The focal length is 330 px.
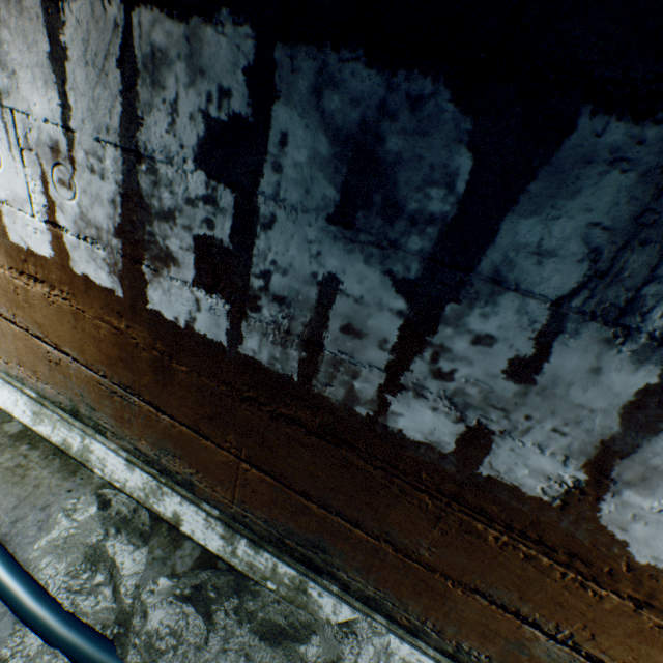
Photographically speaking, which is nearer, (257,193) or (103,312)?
(257,193)

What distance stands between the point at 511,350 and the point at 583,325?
0.14 metres

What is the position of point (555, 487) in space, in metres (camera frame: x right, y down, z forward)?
(0.56, 0.39, 0.83)

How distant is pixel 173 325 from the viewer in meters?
1.16

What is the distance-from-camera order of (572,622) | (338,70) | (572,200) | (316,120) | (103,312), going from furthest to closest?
(103,312) > (572,622) > (316,120) > (338,70) > (572,200)

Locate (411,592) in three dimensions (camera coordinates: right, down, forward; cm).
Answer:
(30, 96, 122)

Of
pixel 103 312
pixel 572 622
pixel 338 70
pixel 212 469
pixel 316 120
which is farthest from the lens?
pixel 212 469

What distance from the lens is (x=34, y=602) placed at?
121 centimetres

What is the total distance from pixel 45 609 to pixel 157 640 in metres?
0.43

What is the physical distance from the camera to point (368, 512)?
1.14m

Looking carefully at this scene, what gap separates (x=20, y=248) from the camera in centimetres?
134

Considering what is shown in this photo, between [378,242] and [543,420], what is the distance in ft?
1.84

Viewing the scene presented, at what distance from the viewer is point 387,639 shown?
1342 mm

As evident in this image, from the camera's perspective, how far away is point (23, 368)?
5.85 feet

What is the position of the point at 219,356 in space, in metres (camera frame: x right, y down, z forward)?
(-0.38, 0.09, 1.13)

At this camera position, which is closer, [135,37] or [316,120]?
[316,120]

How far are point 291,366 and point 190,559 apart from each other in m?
1.18

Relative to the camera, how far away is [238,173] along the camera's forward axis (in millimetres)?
829

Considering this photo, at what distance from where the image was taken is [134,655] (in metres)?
1.16

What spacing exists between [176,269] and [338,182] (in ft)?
1.98

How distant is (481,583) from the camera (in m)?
1.06

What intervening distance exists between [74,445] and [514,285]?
2.16m

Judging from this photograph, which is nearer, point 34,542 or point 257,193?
point 257,193
